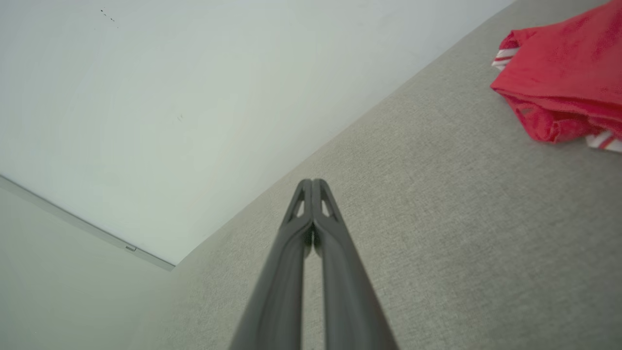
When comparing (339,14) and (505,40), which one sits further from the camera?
(339,14)

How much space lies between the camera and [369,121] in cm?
40.2

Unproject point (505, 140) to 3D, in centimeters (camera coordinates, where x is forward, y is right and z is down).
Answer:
(19.6, 16.5, -2.6)

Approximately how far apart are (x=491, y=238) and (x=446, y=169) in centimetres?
7.6

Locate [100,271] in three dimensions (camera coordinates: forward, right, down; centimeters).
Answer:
(85.7, -78.2, 37.8)

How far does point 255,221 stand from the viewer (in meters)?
0.453

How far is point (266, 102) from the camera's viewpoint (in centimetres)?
62.3

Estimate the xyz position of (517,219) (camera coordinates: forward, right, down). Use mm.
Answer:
(155, 140, 33)

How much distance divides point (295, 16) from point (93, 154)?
29.19 inches

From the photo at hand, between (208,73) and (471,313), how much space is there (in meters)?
0.655

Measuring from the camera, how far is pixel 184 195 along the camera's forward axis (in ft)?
2.661

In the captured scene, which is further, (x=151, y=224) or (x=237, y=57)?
(x=151, y=224)

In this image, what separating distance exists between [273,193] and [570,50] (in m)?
0.443

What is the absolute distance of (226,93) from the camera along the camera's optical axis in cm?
61.4

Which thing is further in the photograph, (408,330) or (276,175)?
(276,175)

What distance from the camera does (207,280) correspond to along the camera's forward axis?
17.12 inches

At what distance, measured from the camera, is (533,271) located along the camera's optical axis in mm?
133

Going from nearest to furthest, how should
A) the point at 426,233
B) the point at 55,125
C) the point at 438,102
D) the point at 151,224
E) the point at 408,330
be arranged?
the point at 408,330 → the point at 426,233 → the point at 438,102 → the point at 55,125 → the point at 151,224

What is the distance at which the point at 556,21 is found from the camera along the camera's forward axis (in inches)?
9.57

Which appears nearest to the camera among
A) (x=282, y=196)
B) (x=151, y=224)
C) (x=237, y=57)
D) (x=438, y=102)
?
(x=438, y=102)

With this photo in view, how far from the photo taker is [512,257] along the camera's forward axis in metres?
0.144

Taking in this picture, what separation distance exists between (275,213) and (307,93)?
1.116ft

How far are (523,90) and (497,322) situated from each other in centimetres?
16.9
